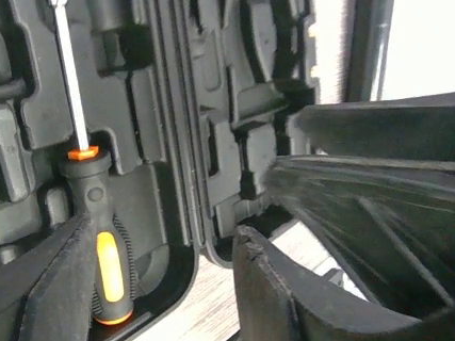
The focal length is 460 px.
- If you stood in front of the camera, facing it, which way, left or right, would you turn your head to look straight at the screwdriver at column 85, row 168?
- right
- Camera's-eye view: which sideways move, right or left, would carry the gripper clear of the tool kit at column 79, row 57?
- right
- A scan reads the image's pixels row by row starting from the top. Which does it reach first, the tool kit at column 79, row 57 or the screwdriver at column 85, row 168?
- the tool kit
